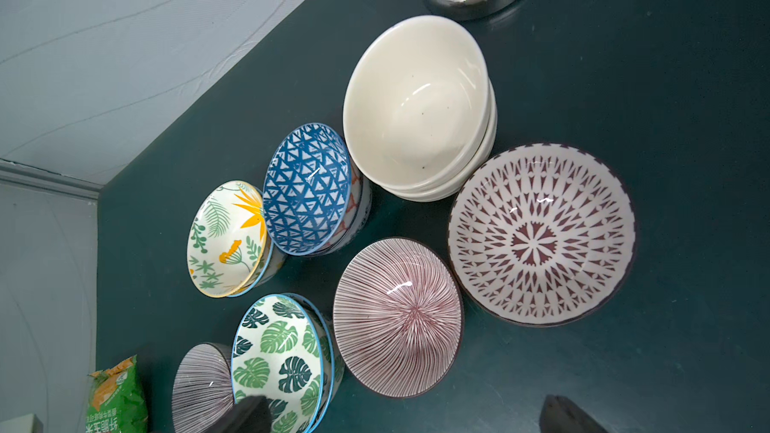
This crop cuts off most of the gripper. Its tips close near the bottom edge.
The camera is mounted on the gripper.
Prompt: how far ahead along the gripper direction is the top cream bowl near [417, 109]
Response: 21.5 cm.

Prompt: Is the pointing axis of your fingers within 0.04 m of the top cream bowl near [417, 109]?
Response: No.

